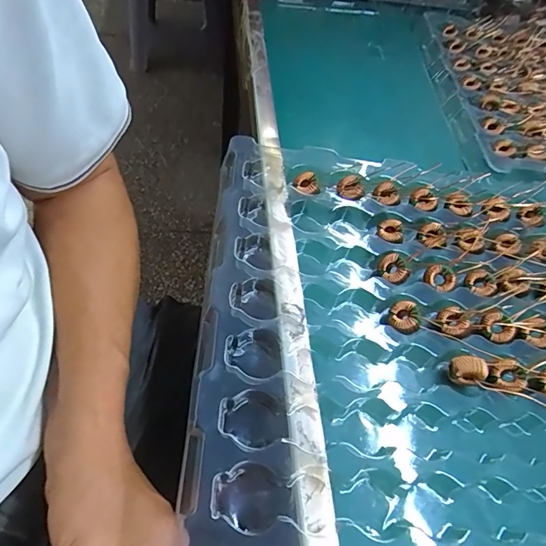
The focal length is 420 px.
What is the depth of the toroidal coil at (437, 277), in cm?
30.1
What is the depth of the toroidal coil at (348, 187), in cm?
33.6
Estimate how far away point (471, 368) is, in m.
0.259
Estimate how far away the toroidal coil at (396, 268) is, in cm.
29.8
